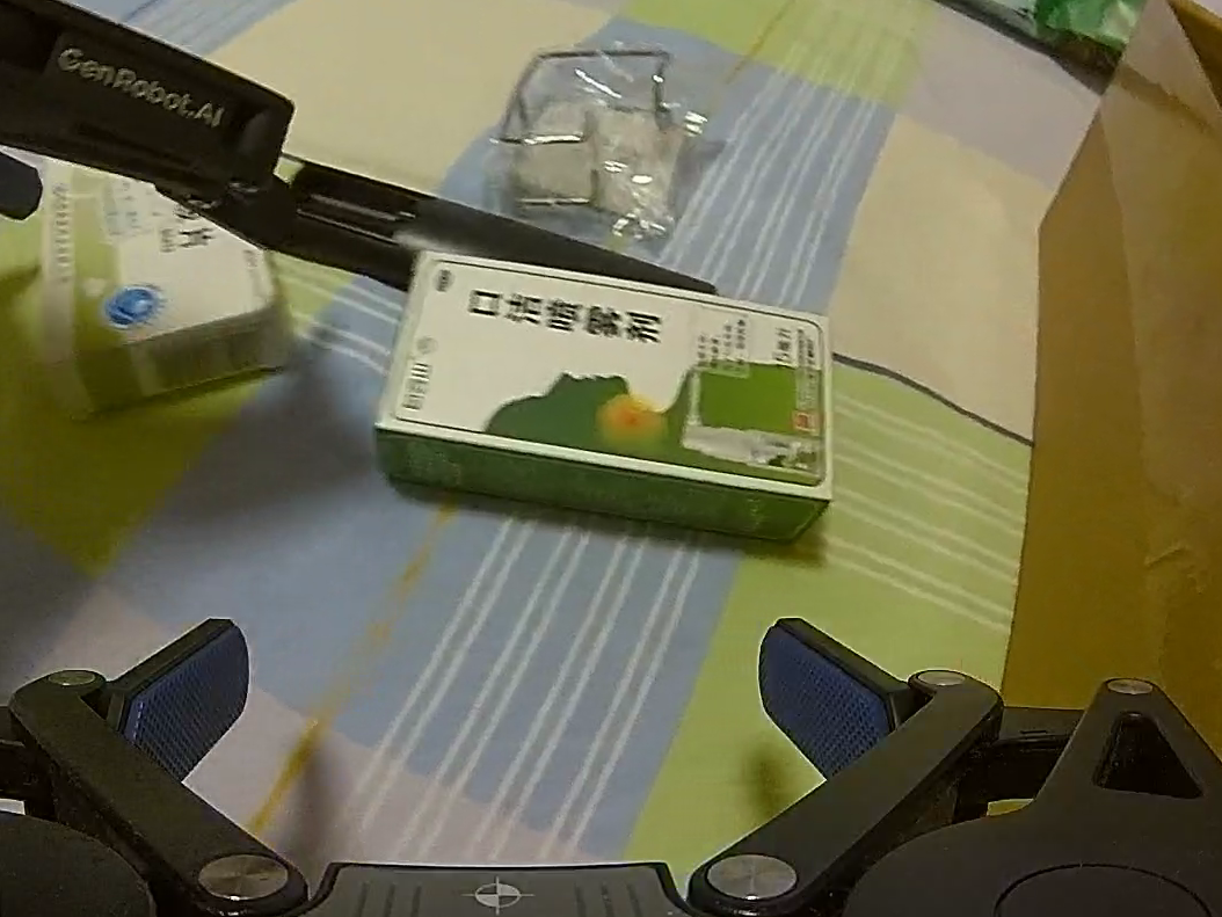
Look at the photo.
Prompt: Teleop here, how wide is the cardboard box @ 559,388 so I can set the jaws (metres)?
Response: 0.060 metres

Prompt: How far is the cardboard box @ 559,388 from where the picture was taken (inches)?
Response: 8.3 inches

